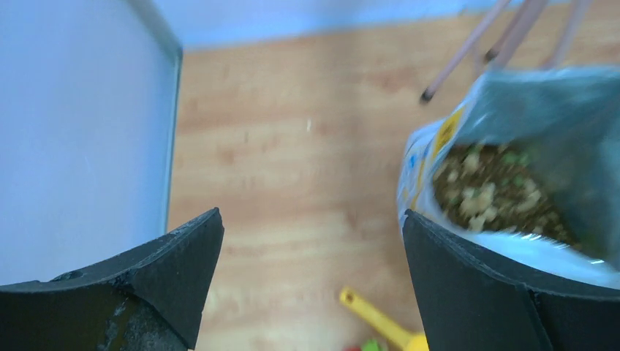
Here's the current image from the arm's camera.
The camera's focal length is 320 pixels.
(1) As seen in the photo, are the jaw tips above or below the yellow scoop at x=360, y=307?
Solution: above
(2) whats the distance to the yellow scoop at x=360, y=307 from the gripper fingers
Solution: 0.352 meters
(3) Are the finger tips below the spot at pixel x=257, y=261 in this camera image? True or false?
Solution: false
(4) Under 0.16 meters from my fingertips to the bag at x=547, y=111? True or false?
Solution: false
